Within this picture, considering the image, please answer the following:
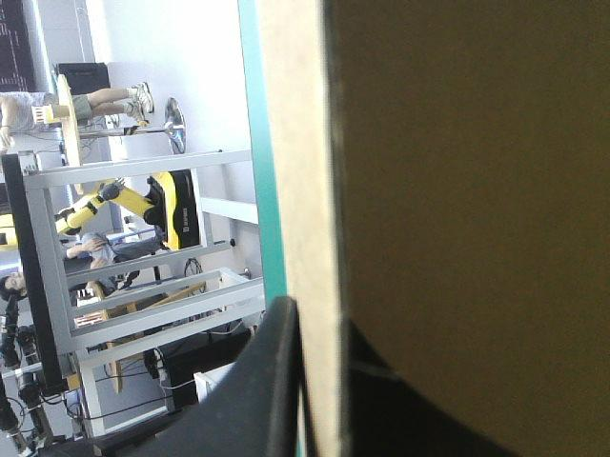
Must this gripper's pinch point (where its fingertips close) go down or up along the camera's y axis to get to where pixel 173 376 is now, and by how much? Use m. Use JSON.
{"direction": "down", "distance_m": 0.725}

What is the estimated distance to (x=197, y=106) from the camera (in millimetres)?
3028

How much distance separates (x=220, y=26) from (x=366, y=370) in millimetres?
2734

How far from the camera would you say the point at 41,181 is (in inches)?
57.85

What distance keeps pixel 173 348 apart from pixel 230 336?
0.264 meters

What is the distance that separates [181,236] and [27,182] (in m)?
1.908

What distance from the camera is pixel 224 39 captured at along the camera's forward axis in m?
2.573

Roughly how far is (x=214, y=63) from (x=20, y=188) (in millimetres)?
1571

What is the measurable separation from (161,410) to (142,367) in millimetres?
306

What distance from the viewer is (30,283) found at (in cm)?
144.4

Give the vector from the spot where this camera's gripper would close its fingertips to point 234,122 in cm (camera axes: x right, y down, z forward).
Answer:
(-36.8, -49.0, 248.8)

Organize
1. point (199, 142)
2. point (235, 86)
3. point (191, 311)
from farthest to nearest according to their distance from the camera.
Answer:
point (199, 142) > point (235, 86) > point (191, 311)

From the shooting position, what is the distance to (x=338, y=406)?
0.230 feet

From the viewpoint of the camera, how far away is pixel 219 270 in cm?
309.1

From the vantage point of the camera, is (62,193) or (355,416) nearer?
(355,416)

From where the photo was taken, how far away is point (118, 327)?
171.1 cm

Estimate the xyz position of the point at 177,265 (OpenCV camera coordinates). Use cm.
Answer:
(-93.8, 46.0, 359.1)

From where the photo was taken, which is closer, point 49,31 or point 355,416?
point 355,416

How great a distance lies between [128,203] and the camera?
3408 millimetres

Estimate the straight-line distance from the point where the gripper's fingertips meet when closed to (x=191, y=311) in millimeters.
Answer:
1888

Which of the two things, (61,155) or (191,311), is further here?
(61,155)

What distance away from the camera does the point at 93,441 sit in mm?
1414

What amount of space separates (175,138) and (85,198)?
29.01 inches

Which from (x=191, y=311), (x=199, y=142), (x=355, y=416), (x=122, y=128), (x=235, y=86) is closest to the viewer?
(x=355, y=416)

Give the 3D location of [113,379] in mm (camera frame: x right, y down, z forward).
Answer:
(-880, 823, 2238)

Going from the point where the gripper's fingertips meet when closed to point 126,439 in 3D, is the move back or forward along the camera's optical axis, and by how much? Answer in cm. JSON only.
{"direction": "forward", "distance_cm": 124.0}

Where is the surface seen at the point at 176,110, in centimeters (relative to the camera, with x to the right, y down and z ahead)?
(-88.3, -66.9, 335.7)
